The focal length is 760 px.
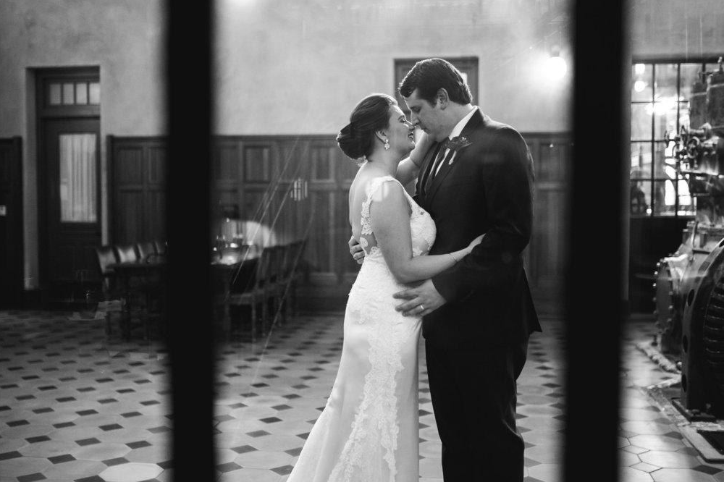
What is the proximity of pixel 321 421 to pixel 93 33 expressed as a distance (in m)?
8.72

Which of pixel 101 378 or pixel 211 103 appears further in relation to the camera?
pixel 101 378

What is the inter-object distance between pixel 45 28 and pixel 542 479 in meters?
9.16

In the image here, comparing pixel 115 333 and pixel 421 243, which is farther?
pixel 115 333

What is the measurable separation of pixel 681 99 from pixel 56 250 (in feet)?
27.5

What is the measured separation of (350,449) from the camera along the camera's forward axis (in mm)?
2783

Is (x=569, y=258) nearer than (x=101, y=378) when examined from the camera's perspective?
Yes

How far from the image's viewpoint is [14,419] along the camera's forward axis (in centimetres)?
489

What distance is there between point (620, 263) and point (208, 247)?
1.56 feet

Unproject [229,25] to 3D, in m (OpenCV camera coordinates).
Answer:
(-1.79, -2.90, 10.21)

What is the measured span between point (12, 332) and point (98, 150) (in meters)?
3.03

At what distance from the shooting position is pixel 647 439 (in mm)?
4353

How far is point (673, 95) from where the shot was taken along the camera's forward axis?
9239 mm

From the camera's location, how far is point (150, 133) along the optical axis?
10190 mm

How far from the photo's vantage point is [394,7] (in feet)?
31.8

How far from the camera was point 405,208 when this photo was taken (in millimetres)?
2741

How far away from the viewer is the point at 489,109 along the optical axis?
9.60 m

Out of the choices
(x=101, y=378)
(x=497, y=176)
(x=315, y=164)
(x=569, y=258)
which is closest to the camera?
(x=569, y=258)

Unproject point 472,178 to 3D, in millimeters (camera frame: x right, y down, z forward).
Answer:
(373, -212, 2573)

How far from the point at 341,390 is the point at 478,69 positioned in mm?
7370

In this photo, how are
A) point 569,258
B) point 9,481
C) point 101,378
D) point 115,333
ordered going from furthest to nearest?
point 115,333, point 101,378, point 9,481, point 569,258

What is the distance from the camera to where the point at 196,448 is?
0.90 m

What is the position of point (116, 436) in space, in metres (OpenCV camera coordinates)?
(-1.45, 1.16, 4.49)
